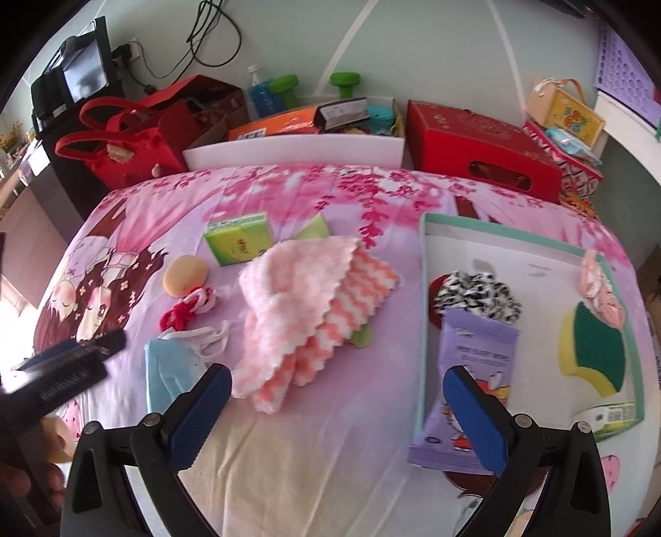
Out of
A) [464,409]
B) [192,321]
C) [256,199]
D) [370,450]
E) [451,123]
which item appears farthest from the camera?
[451,123]

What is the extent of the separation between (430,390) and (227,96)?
74.1cm

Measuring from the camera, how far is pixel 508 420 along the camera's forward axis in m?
0.062

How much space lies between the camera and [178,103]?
320mm

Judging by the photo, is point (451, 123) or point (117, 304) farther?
point (451, 123)

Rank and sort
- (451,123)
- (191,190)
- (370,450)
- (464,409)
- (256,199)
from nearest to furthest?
1. (464,409)
2. (370,450)
3. (256,199)
4. (191,190)
5. (451,123)

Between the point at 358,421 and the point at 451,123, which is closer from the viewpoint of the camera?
the point at 358,421

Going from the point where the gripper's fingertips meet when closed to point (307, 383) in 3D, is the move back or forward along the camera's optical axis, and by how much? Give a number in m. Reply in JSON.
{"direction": "forward", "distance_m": 0.051}

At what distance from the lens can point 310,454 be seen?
15.2 cm

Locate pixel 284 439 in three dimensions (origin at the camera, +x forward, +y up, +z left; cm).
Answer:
(15.7, -10.5, 3.6)

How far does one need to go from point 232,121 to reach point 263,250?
0.516m

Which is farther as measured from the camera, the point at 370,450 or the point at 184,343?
the point at 184,343

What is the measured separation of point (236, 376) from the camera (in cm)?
15.9

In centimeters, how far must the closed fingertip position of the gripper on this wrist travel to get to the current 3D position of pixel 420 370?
6.8

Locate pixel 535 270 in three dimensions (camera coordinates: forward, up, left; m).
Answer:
(0.228, 0.024, -0.233)

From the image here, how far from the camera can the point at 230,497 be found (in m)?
0.129

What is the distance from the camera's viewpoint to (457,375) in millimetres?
94

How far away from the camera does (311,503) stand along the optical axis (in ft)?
0.428

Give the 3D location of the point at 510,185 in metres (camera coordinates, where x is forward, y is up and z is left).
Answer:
(0.378, 0.207, -0.341)

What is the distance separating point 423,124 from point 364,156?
0.148 meters

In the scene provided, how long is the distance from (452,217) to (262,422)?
261 mm

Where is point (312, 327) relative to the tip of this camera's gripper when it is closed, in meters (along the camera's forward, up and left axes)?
(0.046, 0.012, 0.017)

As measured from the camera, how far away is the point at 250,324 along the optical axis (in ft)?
0.664

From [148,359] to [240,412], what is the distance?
0.087 m

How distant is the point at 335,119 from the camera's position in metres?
0.347

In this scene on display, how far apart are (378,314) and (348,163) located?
0.913ft

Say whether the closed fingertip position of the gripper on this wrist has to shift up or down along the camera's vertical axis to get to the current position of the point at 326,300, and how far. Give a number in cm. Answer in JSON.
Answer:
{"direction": "up", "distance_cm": 3.0}
